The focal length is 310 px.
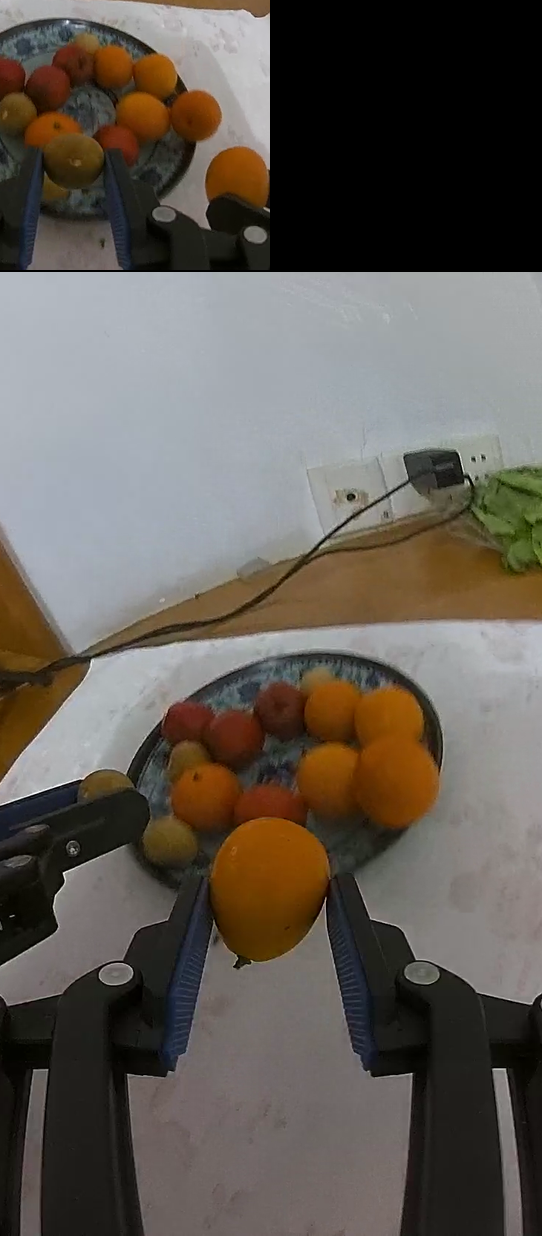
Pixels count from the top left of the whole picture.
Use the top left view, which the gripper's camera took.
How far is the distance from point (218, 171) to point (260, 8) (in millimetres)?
411

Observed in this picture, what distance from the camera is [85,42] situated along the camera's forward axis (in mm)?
227

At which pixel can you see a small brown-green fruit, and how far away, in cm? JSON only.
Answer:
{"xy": [73, 161], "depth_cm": 11.1}

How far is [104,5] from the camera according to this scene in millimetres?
308

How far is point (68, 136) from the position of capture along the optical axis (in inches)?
4.63

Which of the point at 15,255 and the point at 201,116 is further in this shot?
the point at 201,116

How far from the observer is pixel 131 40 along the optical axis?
0.847 feet

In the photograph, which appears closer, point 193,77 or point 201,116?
point 201,116

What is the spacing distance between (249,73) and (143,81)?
154 millimetres

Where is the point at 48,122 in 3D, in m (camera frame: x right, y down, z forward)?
(-0.050, -0.007, 0.172)

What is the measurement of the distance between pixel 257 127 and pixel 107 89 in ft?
0.482

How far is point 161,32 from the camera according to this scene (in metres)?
0.309

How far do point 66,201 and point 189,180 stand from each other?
0.093 metres

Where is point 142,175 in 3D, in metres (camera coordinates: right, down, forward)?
(0.006, 0.027, 0.205)

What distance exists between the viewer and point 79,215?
167mm

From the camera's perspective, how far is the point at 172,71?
0.226 meters

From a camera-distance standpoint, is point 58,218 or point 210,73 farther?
point 210,73

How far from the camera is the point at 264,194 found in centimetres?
13.1
